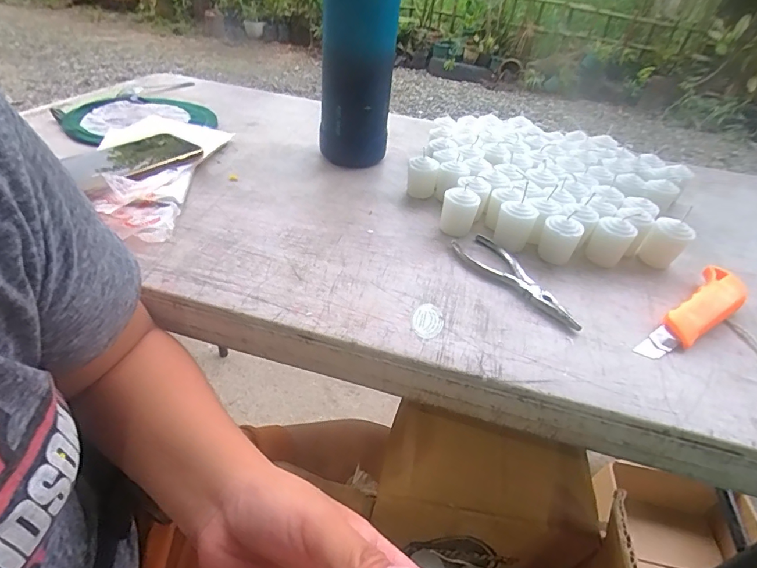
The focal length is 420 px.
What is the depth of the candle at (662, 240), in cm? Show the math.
Edge pixels: (684, 221), (644, 264)
Real span across the view ≈ 6.4 cm
Apparent span = √((684 - 644)² + (264 - 221)²) = 59 px
Distance from the camera = focal length × real span / apparent span = 420 × 6.4 / 59 = 45.6 cm
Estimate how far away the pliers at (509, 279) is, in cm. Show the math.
Edge pixels: (451, 243), (582, 328)
Real span across the view ≈ 15.1 cm
Apparent span = √((582 - 451)² + (328 - 243)²) = 156 px
Distance from the camera = focal length × real span / apparent span = 420 × 15.1 / 156 = 40.7 cm
